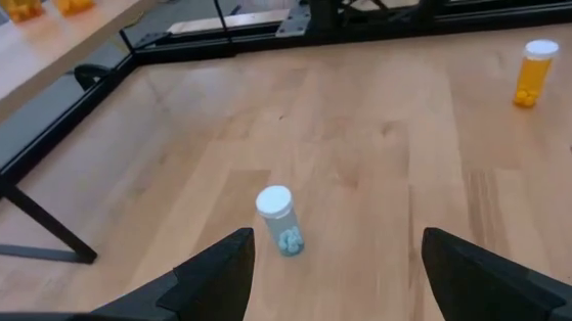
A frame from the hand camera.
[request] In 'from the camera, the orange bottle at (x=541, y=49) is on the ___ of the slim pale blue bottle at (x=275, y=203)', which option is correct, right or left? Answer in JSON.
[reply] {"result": "right"}
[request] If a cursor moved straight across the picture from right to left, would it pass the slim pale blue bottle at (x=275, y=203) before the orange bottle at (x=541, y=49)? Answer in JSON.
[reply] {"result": "no"}
